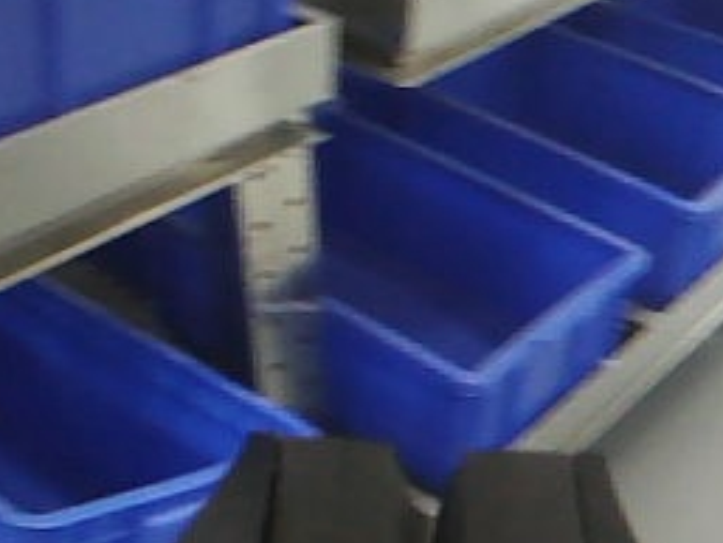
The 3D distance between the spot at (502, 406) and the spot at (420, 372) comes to 0.1 meters.
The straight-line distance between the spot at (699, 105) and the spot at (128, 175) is 1.2 meters.
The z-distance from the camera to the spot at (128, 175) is 0.9 meters.
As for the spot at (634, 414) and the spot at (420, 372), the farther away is the spot at (634, 414).
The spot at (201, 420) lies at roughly 1.2 meters from the camera.
